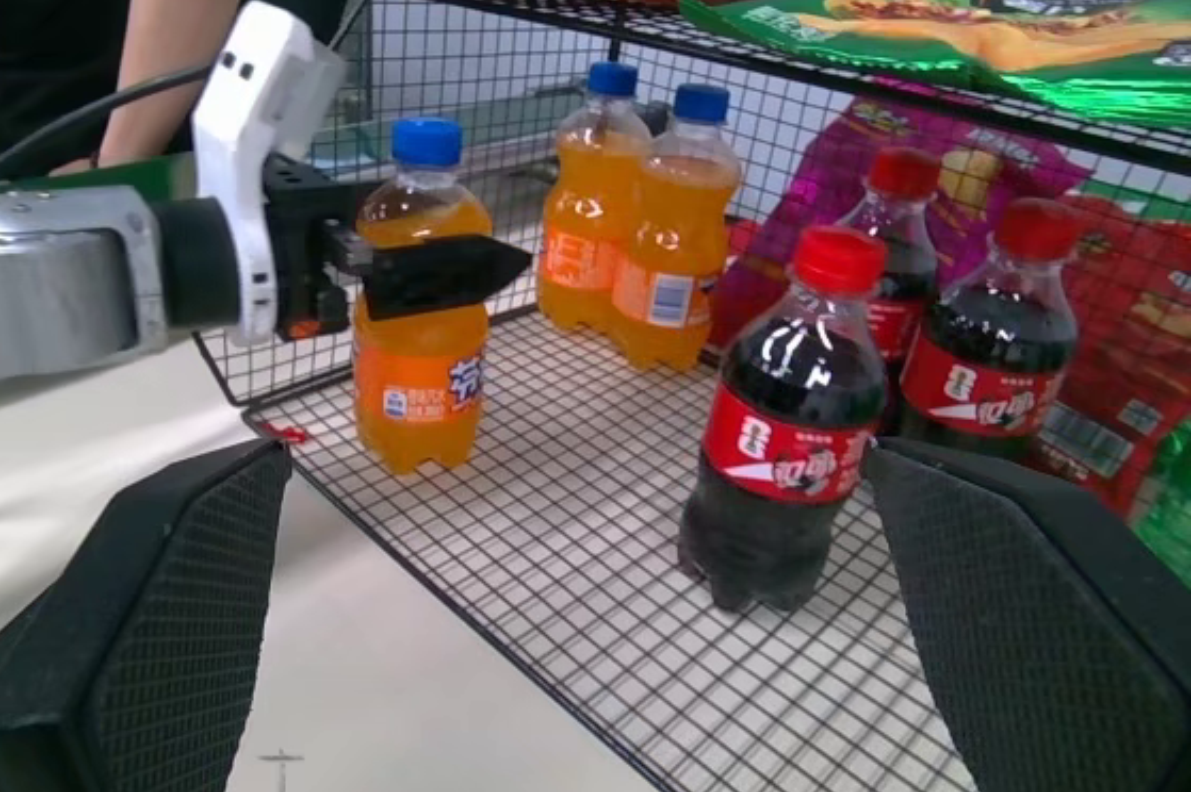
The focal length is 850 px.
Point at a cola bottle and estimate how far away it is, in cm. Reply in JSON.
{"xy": [800, 390], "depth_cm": 29.5}
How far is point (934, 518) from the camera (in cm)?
8.5
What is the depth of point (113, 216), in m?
0.27
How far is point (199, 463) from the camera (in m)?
0.08
